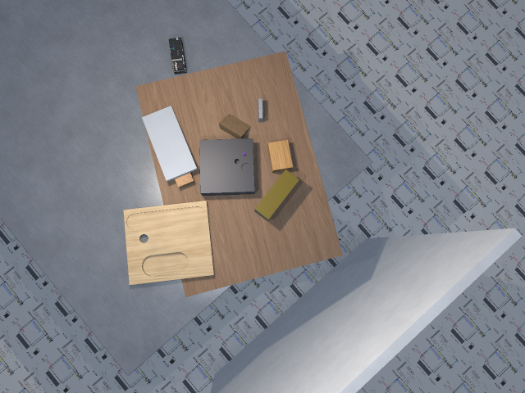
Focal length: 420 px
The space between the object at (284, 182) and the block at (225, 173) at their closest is 3 cm.
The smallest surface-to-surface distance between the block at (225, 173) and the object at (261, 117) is 6 cm.
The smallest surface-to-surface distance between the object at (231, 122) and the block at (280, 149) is 7 cm.
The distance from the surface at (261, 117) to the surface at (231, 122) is 8 cm.
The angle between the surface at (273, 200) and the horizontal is 0°.
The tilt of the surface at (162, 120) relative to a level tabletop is 10°.
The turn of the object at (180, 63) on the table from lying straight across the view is 81°.
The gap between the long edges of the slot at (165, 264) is 5 cm.
